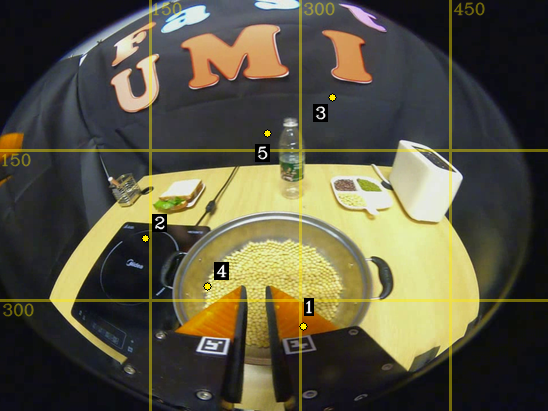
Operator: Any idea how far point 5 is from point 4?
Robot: 582 millimeters
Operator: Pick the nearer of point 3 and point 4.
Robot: point 4
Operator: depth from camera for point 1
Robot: 80 millimeters
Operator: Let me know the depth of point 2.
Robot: 302 millimeters
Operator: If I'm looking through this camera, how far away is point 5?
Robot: 618 millimeters
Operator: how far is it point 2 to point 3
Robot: 712 millimeters
